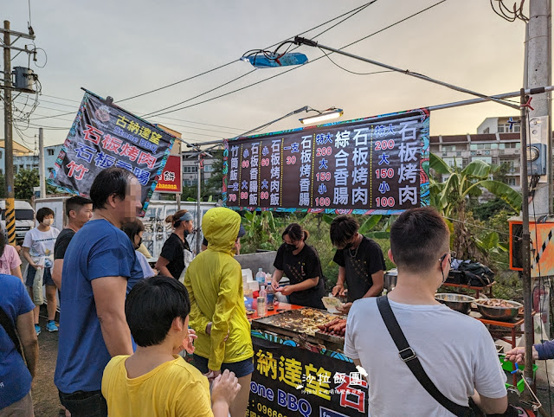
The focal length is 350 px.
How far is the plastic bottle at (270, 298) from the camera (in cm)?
447.9
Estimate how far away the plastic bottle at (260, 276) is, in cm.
527.7
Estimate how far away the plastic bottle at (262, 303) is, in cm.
415.2
